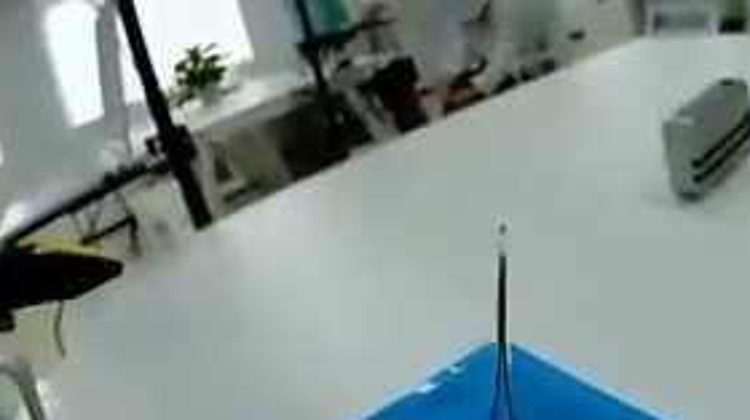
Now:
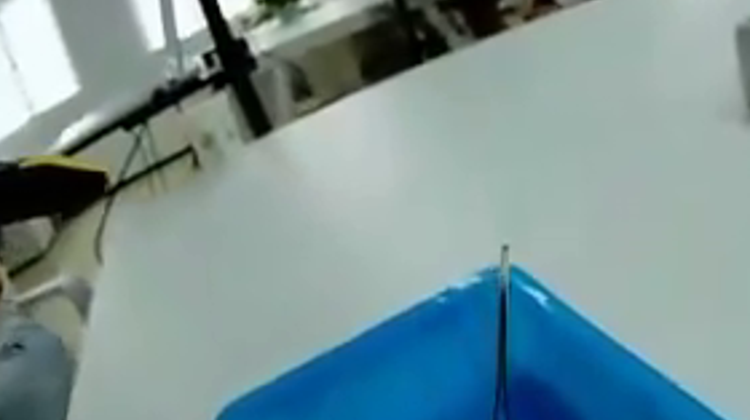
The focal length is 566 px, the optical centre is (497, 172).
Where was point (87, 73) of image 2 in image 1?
[8, 145]
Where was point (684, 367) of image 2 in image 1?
[648, 415]
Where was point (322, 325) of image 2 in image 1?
[315, 405]
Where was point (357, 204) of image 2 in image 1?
[323, 293]
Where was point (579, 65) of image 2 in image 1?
[514, 155]
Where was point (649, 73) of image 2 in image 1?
[581, 162]
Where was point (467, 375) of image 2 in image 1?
out of view
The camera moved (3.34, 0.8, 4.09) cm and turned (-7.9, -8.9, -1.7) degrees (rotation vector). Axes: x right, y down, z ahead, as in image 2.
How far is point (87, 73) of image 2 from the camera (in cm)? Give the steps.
In image 1: (8, 145)
Lens distortion: too large to triangulate
Depth ≈ 321.4 cm
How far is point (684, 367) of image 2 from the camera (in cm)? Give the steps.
In image 1: (648, 415)
Lens distortion: too large to triangulate
Depth ≈ 20.0 cm
